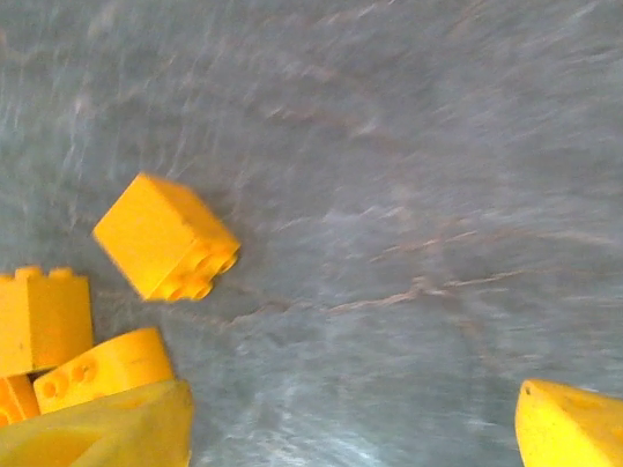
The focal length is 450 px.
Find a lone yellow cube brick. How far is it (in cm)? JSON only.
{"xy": [167, 238], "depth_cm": 16.8}
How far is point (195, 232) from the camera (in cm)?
16.7
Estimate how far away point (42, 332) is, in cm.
18.5
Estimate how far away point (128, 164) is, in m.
0.215
